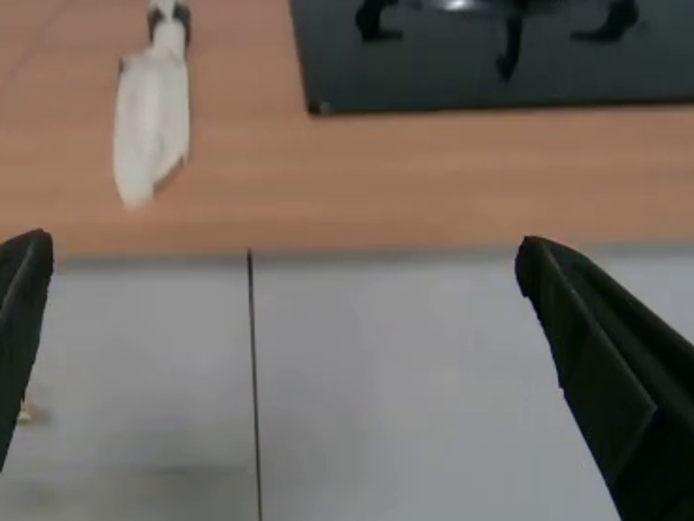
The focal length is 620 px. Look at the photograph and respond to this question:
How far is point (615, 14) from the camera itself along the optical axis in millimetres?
478

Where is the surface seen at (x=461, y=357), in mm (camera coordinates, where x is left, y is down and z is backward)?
(-63, 55, -365)

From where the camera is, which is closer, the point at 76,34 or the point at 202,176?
the point at 202,176

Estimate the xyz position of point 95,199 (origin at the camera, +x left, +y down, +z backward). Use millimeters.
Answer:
(124, -30, -288)

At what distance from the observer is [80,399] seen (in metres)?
0.366

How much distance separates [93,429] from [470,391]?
0.797 feet

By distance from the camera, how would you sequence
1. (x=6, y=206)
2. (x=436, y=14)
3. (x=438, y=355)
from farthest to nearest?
(x=436, y=14), (x=438, y=355), (x=6, y=206)

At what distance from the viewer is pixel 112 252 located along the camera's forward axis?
0.282 metres

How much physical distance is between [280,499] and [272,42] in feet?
1.083

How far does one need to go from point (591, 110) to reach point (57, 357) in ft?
1.115

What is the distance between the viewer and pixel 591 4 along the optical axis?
19.18 inches

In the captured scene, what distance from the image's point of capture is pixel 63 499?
1.440ft

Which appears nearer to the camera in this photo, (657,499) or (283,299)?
(657,499)

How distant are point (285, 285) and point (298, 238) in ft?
0.116

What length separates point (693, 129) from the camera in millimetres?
369

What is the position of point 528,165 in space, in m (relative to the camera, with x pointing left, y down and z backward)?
(-0.091, -0.049, -0.334)

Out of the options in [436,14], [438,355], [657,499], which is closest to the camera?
[657,499]

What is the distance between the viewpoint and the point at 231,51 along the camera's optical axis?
40.5 cm

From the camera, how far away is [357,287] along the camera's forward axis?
322mm

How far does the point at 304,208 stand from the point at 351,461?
0.210 m

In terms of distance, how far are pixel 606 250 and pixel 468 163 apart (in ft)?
0.267

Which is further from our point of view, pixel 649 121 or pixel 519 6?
pixel 519 6

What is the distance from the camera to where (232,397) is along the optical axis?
0.375 metres
